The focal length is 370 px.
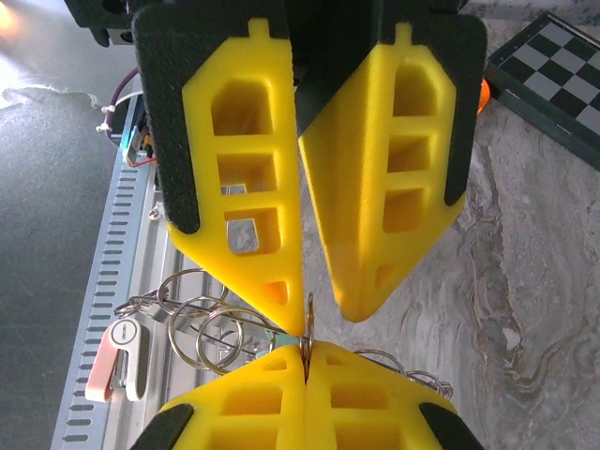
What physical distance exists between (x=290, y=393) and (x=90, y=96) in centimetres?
50.4

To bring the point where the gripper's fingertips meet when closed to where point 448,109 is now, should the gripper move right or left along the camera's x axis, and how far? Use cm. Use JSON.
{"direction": "right", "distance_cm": 3.1}

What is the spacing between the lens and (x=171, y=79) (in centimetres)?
6.3

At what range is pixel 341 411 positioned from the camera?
0.202 feet

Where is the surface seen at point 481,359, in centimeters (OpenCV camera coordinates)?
(17.7, 13.2, 35.7)

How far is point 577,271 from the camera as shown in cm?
41.2

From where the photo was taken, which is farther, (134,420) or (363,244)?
(134,420)

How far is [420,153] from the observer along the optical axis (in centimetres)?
8.4

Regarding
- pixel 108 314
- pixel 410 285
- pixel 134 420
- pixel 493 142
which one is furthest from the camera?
pixel 493 142

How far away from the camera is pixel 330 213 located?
101 mm

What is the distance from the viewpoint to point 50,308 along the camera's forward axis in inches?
13.31

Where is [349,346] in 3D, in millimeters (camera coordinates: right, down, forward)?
(46, 116, 350)

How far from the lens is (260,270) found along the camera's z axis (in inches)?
3.02

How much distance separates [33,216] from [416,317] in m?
0.408

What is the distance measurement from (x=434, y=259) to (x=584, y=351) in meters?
0.173

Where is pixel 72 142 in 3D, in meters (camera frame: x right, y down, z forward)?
(-0.265, -0.096, 0.420)

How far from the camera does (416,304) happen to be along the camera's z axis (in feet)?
1.234

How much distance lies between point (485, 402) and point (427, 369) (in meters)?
0.059

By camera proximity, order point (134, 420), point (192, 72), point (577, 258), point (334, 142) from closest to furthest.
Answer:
point (192, 72) < point (334, 142) < point (134, 420) < point (577, 258)

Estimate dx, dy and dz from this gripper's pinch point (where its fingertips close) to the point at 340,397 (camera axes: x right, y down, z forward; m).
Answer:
(0.007, -0.001, -0.021)

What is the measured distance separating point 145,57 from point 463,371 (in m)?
0.382

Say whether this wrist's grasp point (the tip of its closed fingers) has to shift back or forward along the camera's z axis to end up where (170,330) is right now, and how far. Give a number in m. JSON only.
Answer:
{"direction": "forward", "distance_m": 0.241}

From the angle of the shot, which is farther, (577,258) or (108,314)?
(577,258)

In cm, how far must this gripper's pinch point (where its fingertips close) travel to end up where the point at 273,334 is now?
25.9

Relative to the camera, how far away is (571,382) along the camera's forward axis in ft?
1.166

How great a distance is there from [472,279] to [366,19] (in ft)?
1.240

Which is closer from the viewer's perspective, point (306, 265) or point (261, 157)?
point (261, 157)
